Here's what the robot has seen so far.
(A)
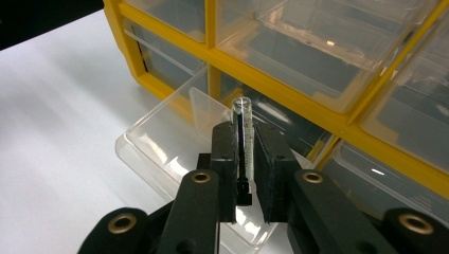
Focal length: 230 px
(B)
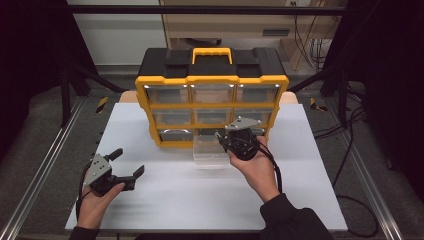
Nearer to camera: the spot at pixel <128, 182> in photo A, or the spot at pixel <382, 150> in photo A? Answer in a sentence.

That would be the spot at pixel <382, 150> in photo A.

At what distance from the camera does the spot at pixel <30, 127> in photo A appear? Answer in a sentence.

The spot at pixel <30, 127> in photo A sits about 287 mm away.

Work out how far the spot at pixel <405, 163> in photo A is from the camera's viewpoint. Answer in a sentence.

It's 137 mm away.

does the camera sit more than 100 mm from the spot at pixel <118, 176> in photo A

yes

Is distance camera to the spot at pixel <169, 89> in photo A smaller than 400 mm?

yes

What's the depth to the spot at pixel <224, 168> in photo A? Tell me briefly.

78 mm or so.

